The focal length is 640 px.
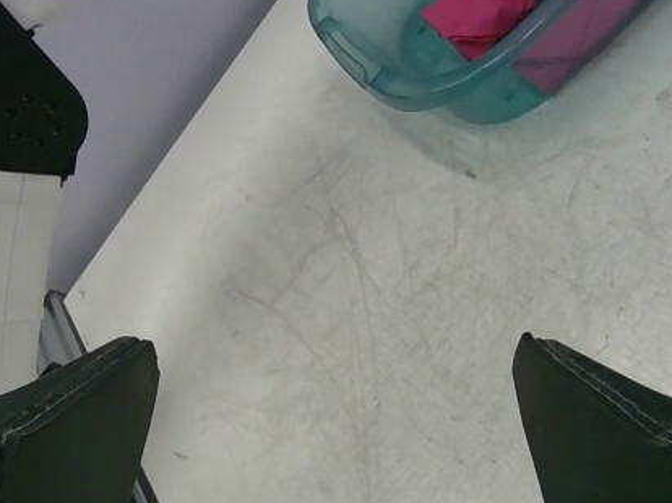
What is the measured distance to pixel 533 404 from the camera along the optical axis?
5.28 inches

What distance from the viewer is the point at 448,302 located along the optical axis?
0.414 m

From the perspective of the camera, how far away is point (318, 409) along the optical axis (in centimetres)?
44.3

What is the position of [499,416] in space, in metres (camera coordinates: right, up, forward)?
(0.093, -0.094, 0.361)

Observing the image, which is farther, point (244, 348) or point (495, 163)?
point (244, 348)

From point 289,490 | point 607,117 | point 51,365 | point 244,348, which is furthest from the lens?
point 51,365

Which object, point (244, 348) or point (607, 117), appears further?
point (244, 348)

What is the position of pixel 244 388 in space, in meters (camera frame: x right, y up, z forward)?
(-0.071, -0.107, 0.497)

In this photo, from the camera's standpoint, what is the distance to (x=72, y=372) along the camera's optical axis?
11.2 centimetres

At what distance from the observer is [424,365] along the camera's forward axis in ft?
1.331

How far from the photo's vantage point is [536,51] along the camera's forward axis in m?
0.388

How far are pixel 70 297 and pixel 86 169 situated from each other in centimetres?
15.0

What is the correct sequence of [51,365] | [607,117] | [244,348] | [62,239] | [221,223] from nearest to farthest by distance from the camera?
[607,117]
[244,348]
[221,223]
[51,365]
[62,239]

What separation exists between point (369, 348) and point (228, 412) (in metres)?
0.136

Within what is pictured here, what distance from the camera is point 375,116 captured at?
1.765 ft

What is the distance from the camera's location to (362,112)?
55.1 centimetres

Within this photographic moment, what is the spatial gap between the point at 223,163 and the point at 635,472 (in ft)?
1.968

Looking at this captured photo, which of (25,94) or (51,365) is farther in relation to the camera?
(51,365)

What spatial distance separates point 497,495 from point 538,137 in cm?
22.9

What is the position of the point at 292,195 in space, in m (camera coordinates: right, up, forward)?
(-0.038, 0.049, 0.562)

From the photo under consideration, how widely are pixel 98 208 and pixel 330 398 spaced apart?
0.455 meters

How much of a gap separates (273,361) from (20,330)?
0.595 ft

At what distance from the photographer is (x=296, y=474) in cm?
43.1
